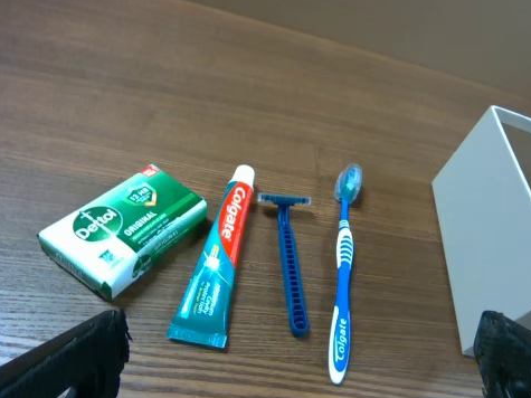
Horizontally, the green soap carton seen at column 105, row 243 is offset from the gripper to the left.
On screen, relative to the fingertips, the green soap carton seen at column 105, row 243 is higher.
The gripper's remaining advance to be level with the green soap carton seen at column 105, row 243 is 10.9 centimetres.
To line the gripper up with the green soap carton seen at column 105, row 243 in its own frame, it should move 11.7 centimetres to the left and 4.5 centimetres down.
